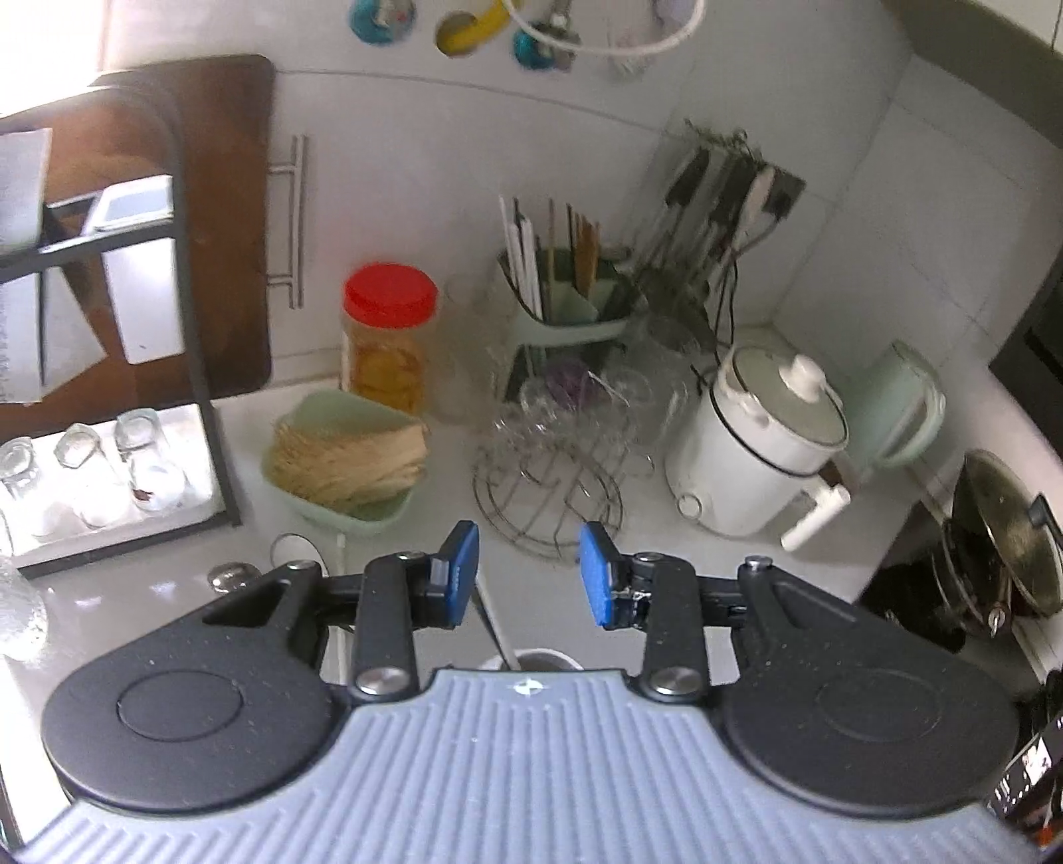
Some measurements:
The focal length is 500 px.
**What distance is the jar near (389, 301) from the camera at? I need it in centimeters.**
approx. 44.3 centimeters

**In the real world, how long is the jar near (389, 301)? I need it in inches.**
approx. 5.7 inches

